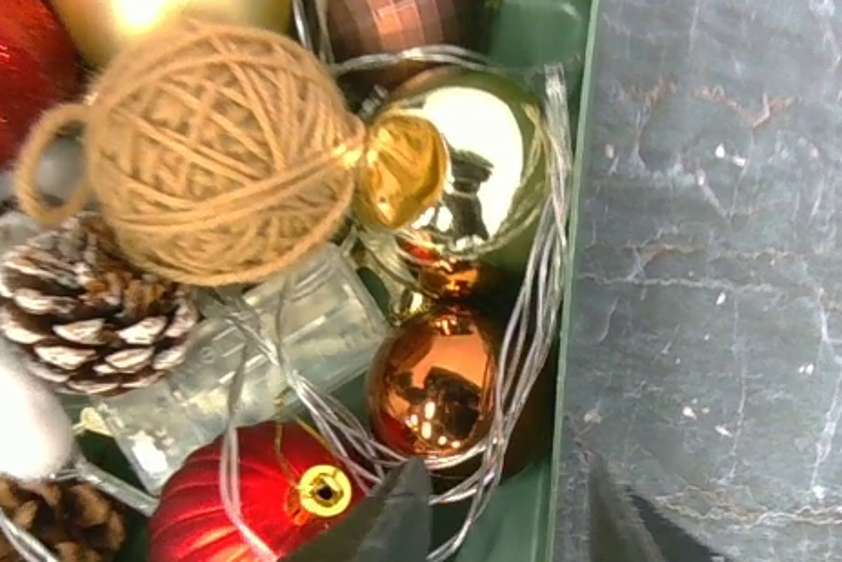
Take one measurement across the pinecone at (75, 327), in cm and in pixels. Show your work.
Actual span: about 3.2 cm
Edges: (36, 375), (128, 264)
Span in the image = sqrt((128 - 36)^2 + (375 - 264)^2) = 144 px
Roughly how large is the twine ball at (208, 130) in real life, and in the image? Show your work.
Actual span: about 5.6 cm
Edges: (144, 269), (255, 29)
Span in the image = sqrt((255 - 144)^2 + (269 - 29)^2) = 264 px
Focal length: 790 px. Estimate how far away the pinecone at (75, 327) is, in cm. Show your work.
Distance from the camera = focal length * actual span / span in the image = 790 * 3.2 / 144 = 17.6 cm
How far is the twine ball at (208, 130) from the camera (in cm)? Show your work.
Distance from the camera = focal length * actual span / span in the image = 790 * 5.6 / 264 = 16.8 cm
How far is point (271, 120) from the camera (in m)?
0.158
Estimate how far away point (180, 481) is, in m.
0.181
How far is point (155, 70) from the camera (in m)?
0.153
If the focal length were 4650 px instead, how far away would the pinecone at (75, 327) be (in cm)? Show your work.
Distance from the camera = focal length * actual span / span in the image = 4650 * 3.2 / 144 = 103.3 cm
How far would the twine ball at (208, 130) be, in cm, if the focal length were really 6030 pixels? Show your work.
Distance from the camera = focal length * actual span / span in the image = 6030 * 5.6 / 264 = 127.9 cm
